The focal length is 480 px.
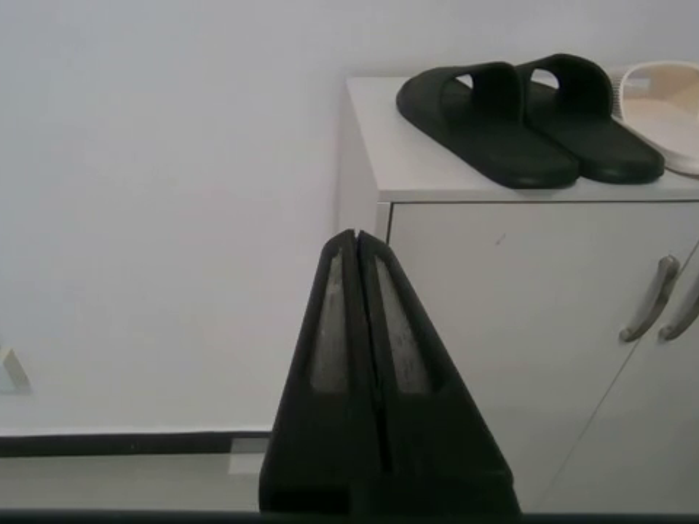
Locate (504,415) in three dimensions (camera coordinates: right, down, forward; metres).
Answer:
(0.135, 0.136, 0.427)

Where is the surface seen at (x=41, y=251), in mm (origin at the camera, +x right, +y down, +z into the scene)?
(-369, -13, 538)

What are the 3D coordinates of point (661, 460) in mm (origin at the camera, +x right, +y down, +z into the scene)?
(322, 206, 508)

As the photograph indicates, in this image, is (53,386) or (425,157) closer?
(425,157)

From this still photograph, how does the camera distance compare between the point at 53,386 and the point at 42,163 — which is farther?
the point at 53,386

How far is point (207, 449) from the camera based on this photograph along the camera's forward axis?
0.788 meters

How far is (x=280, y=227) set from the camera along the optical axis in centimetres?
55.8

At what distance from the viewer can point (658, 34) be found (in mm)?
500

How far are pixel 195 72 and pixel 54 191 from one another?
21.1cm

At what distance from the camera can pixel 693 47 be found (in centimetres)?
51.3

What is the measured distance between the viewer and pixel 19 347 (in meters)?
0.622

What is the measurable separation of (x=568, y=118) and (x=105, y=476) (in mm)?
825

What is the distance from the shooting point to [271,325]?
2.122ft

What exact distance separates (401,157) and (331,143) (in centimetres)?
21.5

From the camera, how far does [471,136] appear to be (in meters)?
0.317

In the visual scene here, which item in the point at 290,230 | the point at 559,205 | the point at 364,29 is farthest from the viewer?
the point at 290,230

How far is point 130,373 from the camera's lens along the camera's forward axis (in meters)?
0.673

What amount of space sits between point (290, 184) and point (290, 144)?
4.5 cm

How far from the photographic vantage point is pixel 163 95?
1.504 ft

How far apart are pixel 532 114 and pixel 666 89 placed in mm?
119

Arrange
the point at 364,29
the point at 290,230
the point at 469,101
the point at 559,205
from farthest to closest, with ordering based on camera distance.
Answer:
1. the point at 290,230
2. the point at 364,29
3. the point at 469,101
4. the point at 559,205

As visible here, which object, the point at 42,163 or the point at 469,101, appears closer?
the point at 469,101

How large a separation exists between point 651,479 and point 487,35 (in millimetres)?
502
